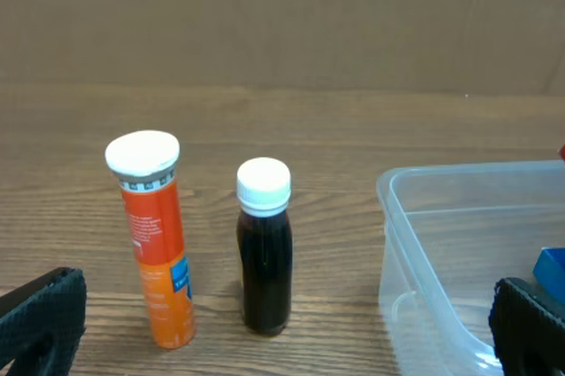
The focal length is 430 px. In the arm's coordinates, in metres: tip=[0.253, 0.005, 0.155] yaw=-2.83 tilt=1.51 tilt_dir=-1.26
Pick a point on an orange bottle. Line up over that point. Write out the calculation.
Orange bottle: pixel (142, 155)
Spot straight below the gripper: below the picture
Error right in the picture: about -0.067 m
Error up in the picture: about 0.104 m
Picture right, in the arm's axes = (cos(yaw), sin(yaw)) = (cos(-2.83), sin(-2.83)) = (-0.952, -0.307)
Picture up, in the arm's axes = (-sin(yaw), cos(yaw)) = (0.307, -0.952)
Move = error right * picture right + error up * picture up = -0.067 * (-0.952, -0.307) + 0.104 * (0.307, -0.952) = (0.096, -0.078) m
New position = tip + move = (0.253, 0.005) + (0.096, -0.078) = (0.349, -0.073) m
Length of the move = sqrt(0.096^2 + (-0.078)^2) = 0.124 m
Lined up before moving (within 0.02 m)? 0.124 >= 0.02, so no
